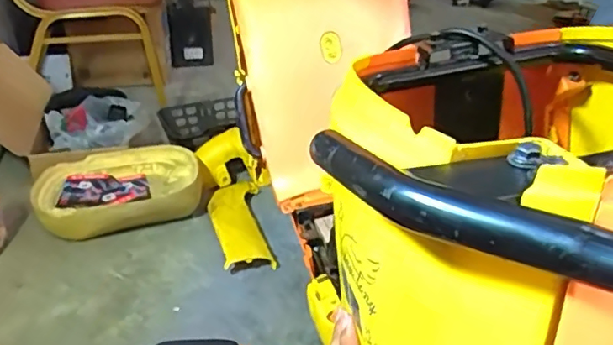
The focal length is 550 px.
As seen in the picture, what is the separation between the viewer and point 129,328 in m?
0.996

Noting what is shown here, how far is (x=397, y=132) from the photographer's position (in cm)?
28.7

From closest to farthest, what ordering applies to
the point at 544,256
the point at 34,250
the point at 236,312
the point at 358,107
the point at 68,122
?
1. the point at 544,256
2. the point at 358,107
3. the point at 236,312
4. the point at 34,250
5. the point at 68,122

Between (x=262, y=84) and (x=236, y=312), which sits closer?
(x=262, y=84)

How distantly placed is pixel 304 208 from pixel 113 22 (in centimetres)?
111.2

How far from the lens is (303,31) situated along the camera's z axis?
0.896 m

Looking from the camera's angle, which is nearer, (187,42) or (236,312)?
(236,312)

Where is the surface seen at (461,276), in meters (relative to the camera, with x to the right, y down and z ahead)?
(0.061, 0.041, 0.218)

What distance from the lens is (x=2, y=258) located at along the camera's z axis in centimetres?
116.2

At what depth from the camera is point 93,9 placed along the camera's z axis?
1.607 m

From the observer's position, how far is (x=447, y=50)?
0.455 meters

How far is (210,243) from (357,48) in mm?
559

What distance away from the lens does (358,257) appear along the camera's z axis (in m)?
0.342

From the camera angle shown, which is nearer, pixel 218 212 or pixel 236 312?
pixel 236 312

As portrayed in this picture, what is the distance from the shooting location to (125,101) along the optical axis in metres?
1.731

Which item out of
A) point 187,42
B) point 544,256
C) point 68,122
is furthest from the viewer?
point 187,42

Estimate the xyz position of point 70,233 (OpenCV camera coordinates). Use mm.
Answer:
(-513, 133, 1188)

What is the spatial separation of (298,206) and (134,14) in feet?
3.419

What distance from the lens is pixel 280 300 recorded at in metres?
1.046

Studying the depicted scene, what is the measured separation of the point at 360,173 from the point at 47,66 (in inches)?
81.36

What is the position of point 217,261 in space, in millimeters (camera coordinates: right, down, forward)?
(-188, 188, 1161)

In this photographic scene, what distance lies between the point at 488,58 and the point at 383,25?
460 millimetres

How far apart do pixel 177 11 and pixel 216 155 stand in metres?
1.098
